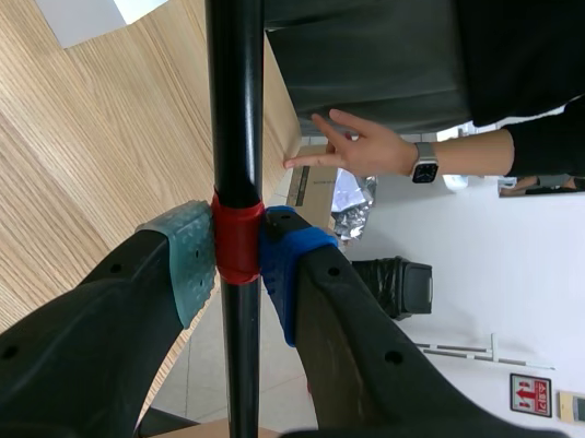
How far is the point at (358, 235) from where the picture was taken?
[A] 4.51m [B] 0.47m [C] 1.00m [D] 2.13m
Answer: [D] 2.13m
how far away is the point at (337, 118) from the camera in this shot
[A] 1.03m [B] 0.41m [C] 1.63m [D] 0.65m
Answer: [D] 0.65m
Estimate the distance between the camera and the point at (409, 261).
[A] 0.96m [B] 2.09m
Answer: [B] 2.09m
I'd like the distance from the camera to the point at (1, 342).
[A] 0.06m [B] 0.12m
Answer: [A] 0.06m
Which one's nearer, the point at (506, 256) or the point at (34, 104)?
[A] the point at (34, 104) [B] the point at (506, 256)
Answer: [A] the point at (34, 104)
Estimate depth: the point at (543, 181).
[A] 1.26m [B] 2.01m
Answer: [B] 2.01m
